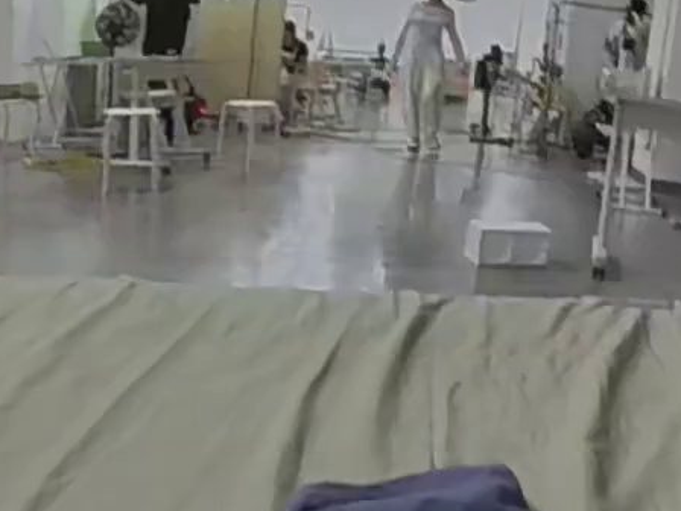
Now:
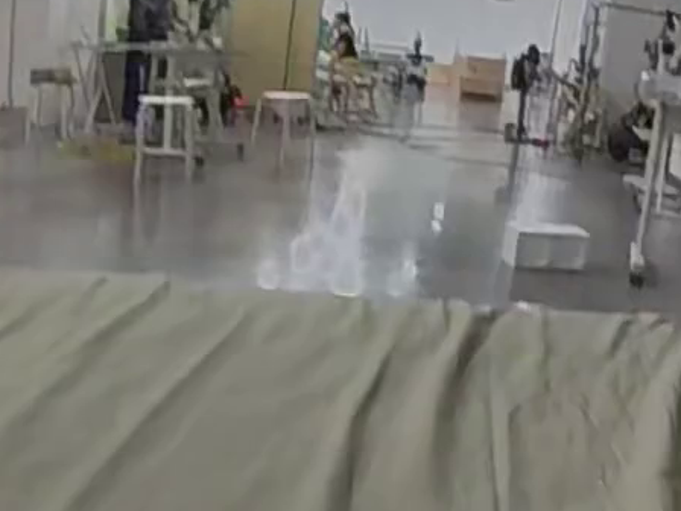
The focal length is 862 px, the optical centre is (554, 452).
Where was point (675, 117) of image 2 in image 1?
[635, 112]
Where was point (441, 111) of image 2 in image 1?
[406, 114]
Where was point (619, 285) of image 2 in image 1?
[581, 277]
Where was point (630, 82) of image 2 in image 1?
[591, 79]
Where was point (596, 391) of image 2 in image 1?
[534, 366]
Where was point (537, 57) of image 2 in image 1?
[500, 56]
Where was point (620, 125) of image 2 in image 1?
[584, 122]
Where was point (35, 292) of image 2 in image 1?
[8, 298]
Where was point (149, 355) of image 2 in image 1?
[116, 348]
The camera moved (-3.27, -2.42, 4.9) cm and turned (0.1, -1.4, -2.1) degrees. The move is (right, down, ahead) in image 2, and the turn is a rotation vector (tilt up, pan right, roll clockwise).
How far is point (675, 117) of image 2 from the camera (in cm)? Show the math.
Same point in image 1: (635, 112)
Lens distortion: too large to triangulate
Estimated depth ≈ 310.6 cm
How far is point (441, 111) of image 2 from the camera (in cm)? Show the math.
Same point in image 1: (406, 114)
Lens distortion: too large to triangulate
Estimated depth ≈ 640.0 cm
